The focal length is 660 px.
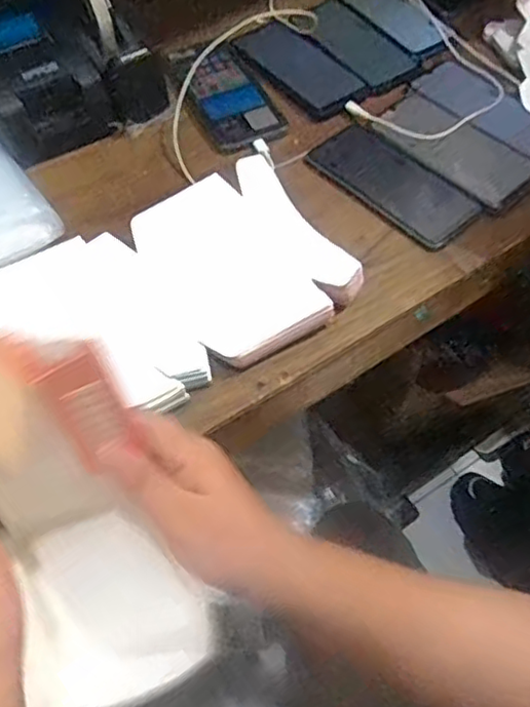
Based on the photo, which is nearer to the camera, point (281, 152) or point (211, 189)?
point (211, 189)

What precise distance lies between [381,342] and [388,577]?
10.73 inches

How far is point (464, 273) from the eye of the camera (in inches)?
23.41

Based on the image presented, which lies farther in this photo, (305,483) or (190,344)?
(305,483)

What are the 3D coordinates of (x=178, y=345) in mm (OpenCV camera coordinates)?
(-69, -6, 511)

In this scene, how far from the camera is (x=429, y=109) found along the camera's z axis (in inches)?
27.62

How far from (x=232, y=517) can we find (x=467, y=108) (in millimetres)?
549

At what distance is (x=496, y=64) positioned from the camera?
0.747 meters

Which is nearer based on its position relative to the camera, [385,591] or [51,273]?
[385,591]

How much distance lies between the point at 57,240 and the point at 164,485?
0.327 metres

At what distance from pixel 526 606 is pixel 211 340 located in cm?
28.4

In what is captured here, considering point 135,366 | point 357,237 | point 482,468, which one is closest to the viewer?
point 135,366

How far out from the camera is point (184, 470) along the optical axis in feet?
1.115

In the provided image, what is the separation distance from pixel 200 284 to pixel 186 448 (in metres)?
0.241

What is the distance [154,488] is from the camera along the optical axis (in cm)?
33.4

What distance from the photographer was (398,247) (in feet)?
2.027

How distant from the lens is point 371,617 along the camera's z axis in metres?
0.356

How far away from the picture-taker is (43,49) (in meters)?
0.675

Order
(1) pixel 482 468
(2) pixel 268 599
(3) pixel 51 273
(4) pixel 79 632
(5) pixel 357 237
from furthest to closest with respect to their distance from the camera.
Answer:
1. (1) pixel 482 468
2. (5) pixel 357 237
3. (3) pixel 51 273
4. (4) pixel 79 632
5. (2) pixel 268 599

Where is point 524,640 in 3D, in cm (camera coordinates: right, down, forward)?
(14.4, 16.0, 36.6)

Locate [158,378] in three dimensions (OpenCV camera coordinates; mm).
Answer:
(-81, 19, 492)

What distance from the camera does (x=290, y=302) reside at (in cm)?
53.8

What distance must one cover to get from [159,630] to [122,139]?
48.1 centimetres
